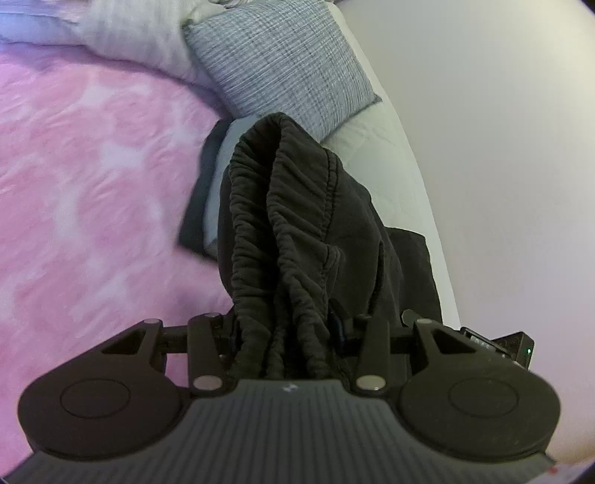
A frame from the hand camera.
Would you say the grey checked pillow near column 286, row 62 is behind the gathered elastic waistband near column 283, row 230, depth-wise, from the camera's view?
Yes

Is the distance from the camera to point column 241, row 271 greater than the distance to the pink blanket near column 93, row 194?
No

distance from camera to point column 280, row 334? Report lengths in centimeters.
Approximately 11 centimeters

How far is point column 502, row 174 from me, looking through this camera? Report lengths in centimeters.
Approximately 65 centimeters

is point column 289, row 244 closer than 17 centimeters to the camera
Yes

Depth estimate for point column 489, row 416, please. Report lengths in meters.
Approximately 0.04 meters

